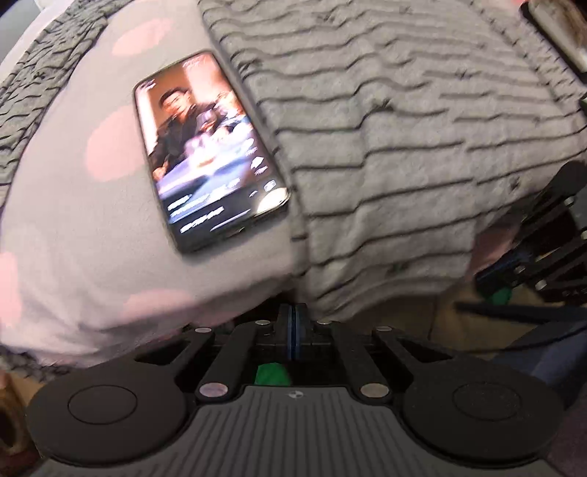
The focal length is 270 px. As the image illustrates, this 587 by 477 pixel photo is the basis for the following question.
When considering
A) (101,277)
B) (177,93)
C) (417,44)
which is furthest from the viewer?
(417,44)

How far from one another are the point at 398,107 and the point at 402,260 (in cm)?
11.0

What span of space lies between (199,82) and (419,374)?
213 millimetres

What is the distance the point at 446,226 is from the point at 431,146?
0.056m

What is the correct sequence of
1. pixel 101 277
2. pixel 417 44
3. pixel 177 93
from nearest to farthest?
pixel 101 277
pixel 177 93
pixel 417 44

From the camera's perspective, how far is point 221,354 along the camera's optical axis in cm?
7.6

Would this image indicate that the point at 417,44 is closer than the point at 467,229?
No

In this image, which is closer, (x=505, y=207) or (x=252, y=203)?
(x=252, y=203)

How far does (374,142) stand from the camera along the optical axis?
165mm

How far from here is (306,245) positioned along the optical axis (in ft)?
0.527

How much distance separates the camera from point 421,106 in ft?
0.566

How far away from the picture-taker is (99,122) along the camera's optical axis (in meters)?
0.167

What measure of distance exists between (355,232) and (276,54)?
15.7cm

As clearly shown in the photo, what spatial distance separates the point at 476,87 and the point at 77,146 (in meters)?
0.357

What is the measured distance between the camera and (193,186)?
0.151 meters

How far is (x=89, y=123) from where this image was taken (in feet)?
0.547

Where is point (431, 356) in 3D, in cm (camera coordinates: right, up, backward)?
(4.3, -3.5, -7.4)

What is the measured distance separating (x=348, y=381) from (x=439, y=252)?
14.0cm

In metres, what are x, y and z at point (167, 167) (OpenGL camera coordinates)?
(-0.079, 0.048, -0.153)

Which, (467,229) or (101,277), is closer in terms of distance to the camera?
(101,277)

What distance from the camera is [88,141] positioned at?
163 millimetres

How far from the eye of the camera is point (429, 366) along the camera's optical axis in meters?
0.064

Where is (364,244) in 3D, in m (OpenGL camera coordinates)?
(0.041, 0.000, -0.162)
